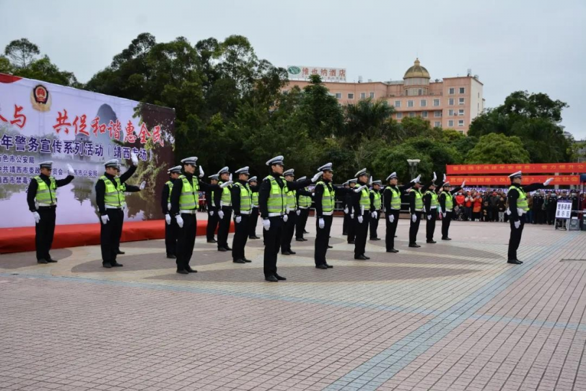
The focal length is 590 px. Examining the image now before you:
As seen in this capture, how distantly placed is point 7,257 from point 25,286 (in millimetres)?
3829

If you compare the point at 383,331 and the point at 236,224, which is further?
the point at 236,224

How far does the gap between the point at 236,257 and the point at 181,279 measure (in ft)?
7.96

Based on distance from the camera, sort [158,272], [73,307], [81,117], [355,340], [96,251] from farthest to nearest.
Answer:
[81,117], [96,251], [158,272], [73,307], [355,340]

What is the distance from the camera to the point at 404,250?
15.4 meters

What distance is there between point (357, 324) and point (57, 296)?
14.3 feet

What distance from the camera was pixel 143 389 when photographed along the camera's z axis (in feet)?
15.3

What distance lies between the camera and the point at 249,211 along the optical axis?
39.8ft

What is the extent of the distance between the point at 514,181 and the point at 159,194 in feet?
37.4

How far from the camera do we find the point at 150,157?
62.5 ft

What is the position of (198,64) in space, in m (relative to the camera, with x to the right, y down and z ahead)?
(-7.53, -10.45, 46.84)

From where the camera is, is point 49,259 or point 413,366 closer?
point 413,366

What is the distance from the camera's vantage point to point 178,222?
34.5ft

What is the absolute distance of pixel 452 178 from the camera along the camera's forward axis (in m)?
36.0

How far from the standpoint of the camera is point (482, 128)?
67.6m

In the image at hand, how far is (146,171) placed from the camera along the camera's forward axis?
62.0ft

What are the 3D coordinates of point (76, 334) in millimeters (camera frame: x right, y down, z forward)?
(-2324, 1492, 6281)

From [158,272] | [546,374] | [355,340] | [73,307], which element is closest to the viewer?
[546,374]

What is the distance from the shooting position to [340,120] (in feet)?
149

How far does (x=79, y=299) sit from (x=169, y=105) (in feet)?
119

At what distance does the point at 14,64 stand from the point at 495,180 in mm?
36998

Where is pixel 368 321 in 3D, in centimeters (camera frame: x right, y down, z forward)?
(92, 152, 707)

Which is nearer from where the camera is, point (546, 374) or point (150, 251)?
point (546, 374)
